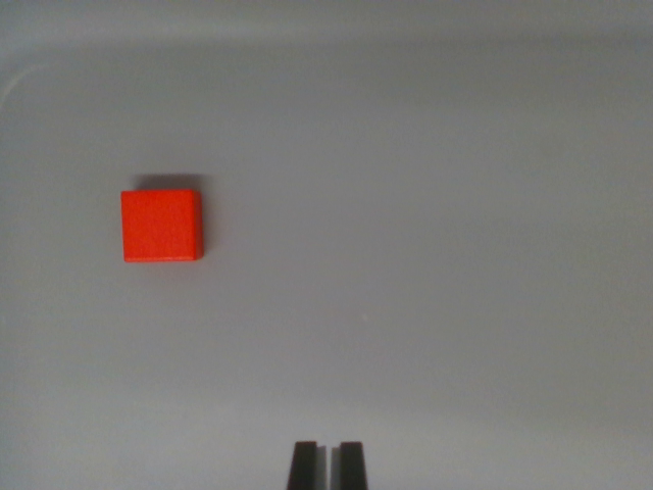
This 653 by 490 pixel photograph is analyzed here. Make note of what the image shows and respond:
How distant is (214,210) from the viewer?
1.331 ft

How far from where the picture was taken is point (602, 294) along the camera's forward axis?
0.40 meters

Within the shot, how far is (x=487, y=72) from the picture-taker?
15.63 inches

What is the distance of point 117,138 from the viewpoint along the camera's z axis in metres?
0.41

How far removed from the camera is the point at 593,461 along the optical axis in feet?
1.33

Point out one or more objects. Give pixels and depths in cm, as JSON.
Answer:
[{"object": "red block", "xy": [162, 226], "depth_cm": 38.5}]

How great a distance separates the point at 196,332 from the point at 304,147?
0.14 m

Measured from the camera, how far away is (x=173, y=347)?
0.41 m

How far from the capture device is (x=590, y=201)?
398 millimetres

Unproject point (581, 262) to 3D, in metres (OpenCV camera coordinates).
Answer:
(0.159, 0.007, 0.400)

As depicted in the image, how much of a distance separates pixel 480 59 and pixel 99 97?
24.5 cm

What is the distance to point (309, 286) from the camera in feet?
1.33

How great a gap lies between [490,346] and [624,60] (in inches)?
7.81

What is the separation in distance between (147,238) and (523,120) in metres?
0.25

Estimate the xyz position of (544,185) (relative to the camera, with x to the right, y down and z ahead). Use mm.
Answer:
(136, -42, 399)
